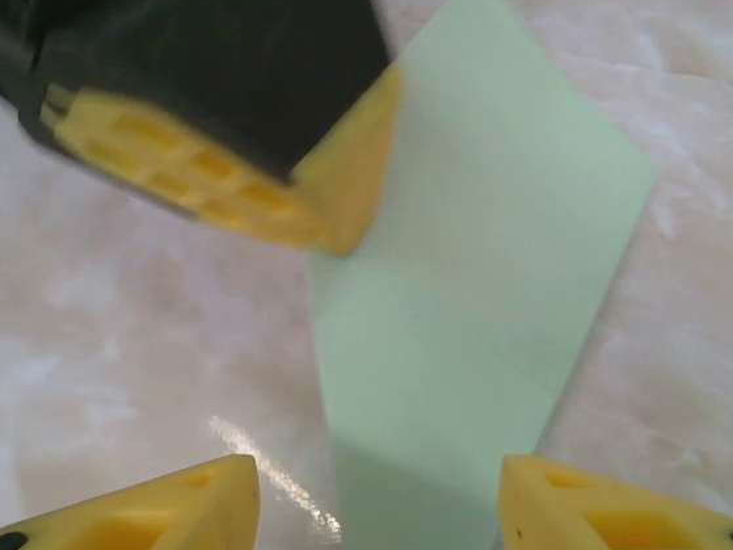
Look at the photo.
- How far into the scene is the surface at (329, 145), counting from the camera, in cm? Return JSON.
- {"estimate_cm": 8.9}
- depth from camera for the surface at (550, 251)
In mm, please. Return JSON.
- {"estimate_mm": 182}
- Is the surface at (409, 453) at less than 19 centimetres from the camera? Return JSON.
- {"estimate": true}
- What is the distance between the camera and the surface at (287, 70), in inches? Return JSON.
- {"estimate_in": 3.2}
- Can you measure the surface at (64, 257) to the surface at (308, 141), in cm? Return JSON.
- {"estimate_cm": 13.0}
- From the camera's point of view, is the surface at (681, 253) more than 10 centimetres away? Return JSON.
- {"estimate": true}
